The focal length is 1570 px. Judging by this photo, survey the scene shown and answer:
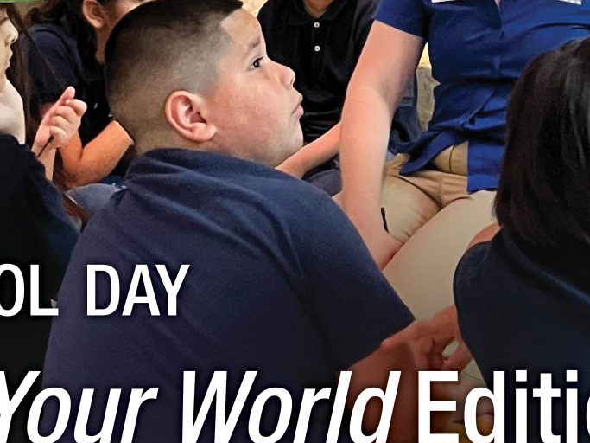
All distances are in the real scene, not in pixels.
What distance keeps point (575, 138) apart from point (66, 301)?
0.51 metres

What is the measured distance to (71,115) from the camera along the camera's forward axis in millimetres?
1734

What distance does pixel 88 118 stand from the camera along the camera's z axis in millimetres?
2153

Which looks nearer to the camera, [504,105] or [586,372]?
[586,372]

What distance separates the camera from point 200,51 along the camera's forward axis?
1.47m

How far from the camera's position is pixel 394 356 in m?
1.43

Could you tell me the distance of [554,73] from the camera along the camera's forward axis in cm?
132

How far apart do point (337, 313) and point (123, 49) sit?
1.07ft

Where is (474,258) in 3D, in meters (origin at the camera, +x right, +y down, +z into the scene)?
(0.16, 0.03, 1.38)

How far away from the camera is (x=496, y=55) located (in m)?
1.75

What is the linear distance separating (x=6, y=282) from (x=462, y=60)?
0.56m

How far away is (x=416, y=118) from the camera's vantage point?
2.10 metres

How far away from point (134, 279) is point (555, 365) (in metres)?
0.39

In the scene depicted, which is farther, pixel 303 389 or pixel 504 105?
pixel 504 105

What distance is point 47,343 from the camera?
1623mm

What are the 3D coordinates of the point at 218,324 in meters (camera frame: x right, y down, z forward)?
(-0.07, 0.09, 1.45)

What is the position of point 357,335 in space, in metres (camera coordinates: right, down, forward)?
(0.06, 0.10, 1.42)

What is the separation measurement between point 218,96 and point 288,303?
204mm

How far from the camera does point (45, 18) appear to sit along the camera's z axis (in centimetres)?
215

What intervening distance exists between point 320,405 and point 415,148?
46cm

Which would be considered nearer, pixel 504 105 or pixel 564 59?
pixel 564 59
